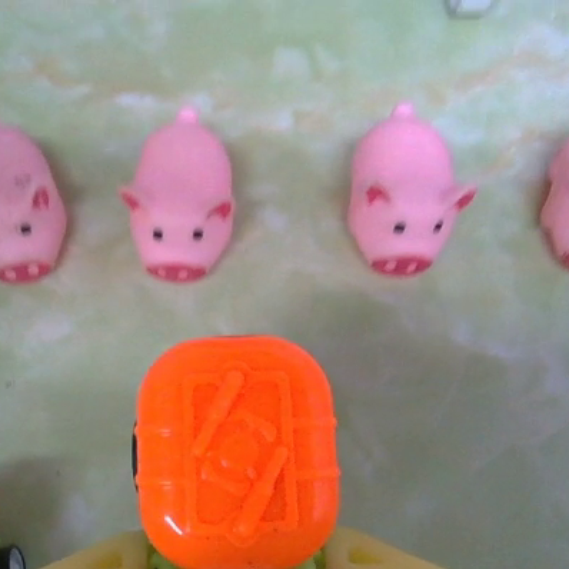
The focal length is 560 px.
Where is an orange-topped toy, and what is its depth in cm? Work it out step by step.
Pixel: (236, 428)
Endpoints: (147, 455), (335, 455)
Size in the image = 335 - 147 = 188 px
Real size: about 2.3 cm
Depth = focal length * real size / size in the image = 560 * 2.3 / 188 = 6.9 cm
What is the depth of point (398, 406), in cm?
16.3
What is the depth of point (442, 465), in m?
0.158
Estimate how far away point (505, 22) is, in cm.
21.0
